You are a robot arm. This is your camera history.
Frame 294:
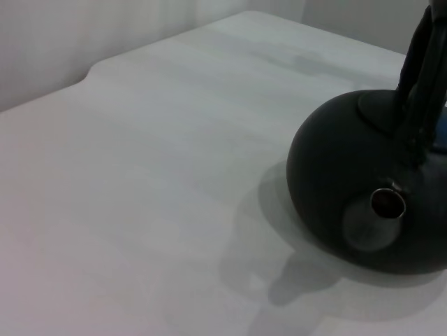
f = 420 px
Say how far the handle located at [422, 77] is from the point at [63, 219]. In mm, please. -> 225
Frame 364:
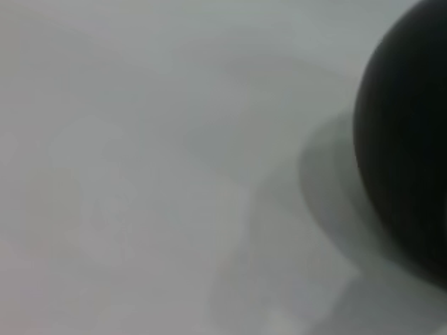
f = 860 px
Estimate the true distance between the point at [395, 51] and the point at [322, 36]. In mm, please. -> 151
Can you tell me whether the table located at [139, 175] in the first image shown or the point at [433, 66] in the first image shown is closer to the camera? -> point at [433, 66] in the first image shown
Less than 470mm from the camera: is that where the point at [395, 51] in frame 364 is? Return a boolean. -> True
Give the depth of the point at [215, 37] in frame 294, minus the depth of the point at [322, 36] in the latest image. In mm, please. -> 177
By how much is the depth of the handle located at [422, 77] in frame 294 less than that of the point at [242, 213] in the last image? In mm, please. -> 86
